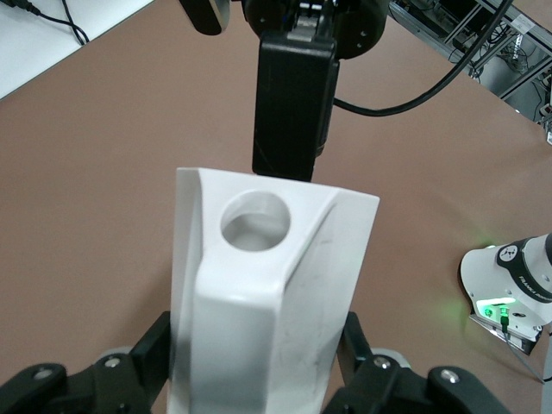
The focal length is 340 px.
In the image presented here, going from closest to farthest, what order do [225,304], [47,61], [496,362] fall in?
[225,304] → [47,61] → [496,362]

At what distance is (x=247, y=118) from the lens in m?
0.73

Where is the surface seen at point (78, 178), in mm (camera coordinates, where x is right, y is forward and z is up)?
(-342, 565, 54)

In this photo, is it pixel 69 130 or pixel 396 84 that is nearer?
pixel 69 130

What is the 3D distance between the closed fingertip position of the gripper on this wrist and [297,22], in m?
0.17

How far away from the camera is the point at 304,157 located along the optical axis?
198mm

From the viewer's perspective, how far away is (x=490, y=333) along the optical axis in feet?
2.31

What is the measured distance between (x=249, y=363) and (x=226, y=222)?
0.05 m

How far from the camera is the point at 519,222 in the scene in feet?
2.86

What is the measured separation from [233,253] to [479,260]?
29.42 inches

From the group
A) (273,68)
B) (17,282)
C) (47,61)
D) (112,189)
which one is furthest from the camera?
(47,61)

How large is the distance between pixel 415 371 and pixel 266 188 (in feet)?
2.11

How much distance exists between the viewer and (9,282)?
0.48m

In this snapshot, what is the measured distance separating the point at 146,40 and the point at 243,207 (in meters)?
0.76

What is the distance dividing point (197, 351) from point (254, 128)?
0.434ft

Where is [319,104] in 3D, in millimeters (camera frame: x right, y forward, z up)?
(22, 180, 57)

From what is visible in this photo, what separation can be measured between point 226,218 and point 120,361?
0.193 ft

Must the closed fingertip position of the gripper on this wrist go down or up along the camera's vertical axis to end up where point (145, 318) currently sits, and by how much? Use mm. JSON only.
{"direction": "down", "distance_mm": 105}

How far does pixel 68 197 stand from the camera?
54.8cm

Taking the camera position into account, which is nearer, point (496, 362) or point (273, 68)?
point (273, 68)

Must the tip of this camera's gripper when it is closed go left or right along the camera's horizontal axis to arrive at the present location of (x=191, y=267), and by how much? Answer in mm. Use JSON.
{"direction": "left", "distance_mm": 20}

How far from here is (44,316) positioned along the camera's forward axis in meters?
0.48

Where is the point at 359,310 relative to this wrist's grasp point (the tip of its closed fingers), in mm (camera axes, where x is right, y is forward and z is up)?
(163, 469, -126)

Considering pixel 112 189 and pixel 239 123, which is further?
pixel 239 123

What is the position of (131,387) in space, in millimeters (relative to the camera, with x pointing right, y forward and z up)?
(-42, 94, -50)

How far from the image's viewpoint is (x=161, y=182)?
61.0cm

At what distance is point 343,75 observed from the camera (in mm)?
882
